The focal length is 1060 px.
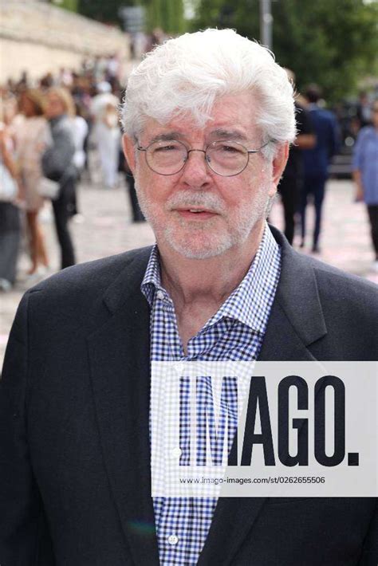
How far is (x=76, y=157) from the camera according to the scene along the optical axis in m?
14.5

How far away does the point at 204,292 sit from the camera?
7.77ft

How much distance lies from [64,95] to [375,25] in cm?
3234

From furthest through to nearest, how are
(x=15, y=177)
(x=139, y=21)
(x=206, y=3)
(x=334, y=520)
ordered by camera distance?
(x=206, y=3)
(x=139, y=21)
(x=15, y=177)
(x=334, y=520)

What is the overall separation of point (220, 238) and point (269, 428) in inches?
16.2

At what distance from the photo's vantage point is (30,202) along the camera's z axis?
10.5 metres

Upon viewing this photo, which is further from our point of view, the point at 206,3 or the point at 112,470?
the point at 206,3

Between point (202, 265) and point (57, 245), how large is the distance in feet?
38.0

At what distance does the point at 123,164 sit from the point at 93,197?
2676mm

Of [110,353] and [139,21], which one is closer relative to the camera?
[110,353]

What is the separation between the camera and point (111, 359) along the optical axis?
7.50ft

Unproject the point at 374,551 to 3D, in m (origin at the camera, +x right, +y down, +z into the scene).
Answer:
(0.38, 0.55, 2.19)

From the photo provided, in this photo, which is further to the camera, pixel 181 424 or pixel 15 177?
pixel 15 177

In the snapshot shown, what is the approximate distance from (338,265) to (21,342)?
30.8ft

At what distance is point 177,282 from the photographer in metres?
2.38

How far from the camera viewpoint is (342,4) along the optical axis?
40219mm

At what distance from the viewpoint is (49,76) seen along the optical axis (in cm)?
2109

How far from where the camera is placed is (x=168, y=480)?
2203mm

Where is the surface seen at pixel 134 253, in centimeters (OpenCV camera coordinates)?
(-13, -7, 251)

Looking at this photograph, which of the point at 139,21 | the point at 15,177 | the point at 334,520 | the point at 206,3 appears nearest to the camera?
the point at 334,520

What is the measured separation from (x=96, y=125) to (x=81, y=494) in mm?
20038

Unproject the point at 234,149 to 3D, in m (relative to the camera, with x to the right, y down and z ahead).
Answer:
(0.09, -0.28, 2.21)

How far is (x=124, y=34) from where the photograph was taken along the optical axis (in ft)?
229
